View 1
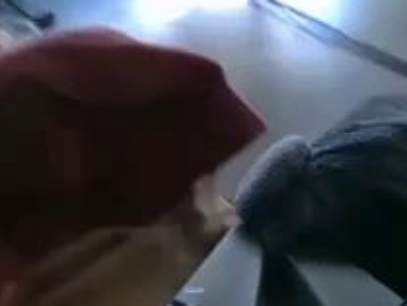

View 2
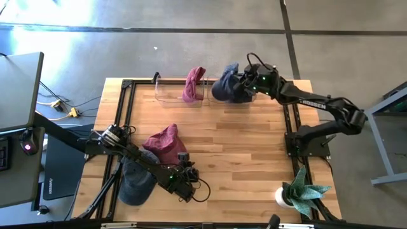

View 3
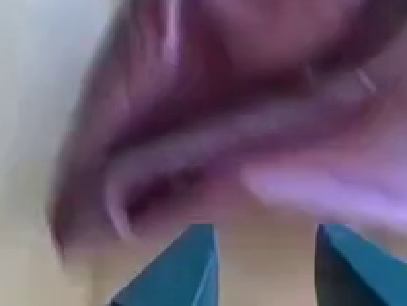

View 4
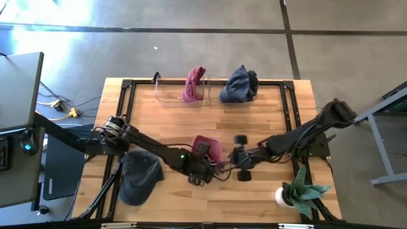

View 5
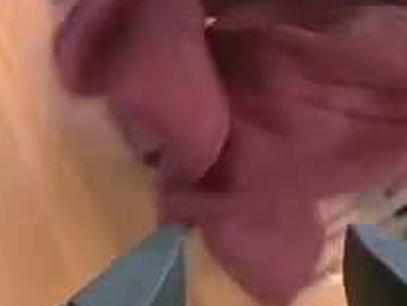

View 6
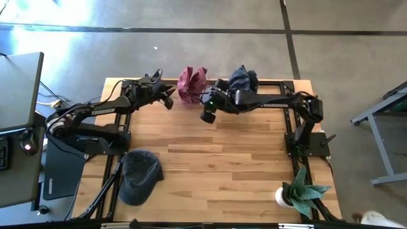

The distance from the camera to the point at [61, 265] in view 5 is 29.1 centimetres.
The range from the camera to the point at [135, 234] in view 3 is 21.6 centimetres.
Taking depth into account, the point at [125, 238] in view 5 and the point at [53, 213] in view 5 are 3.6 centimetres apart.
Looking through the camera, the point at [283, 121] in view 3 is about 21.6 centimetres away.
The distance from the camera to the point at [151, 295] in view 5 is 7.6 centimetres.
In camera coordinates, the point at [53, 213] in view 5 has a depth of 29.9 centimetres.
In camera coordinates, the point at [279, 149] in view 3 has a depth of 21.7 centimetres.
